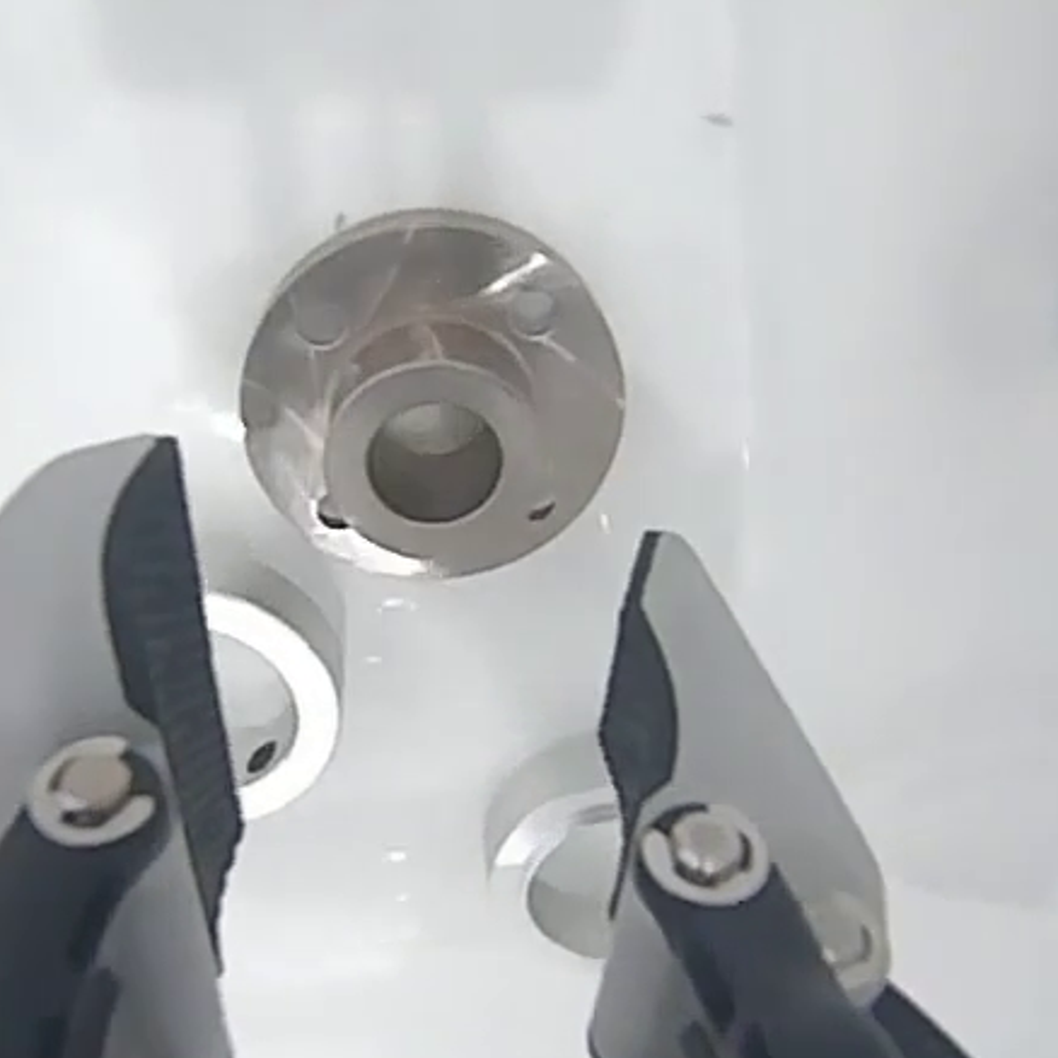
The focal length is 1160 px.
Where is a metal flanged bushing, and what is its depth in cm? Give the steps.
Location: (433, 370)
Edges: (242, 392), (621, 392)
Span in pixels = 621 - 242 = 379 px
Actual span ~ 5.5 cm
Distance = focal length * actual span / span in pixels = 1160 * 5.5 / 379 = 16.8 cm
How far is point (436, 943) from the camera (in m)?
0.24
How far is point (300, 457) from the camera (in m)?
0.17
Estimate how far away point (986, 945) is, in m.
0.24
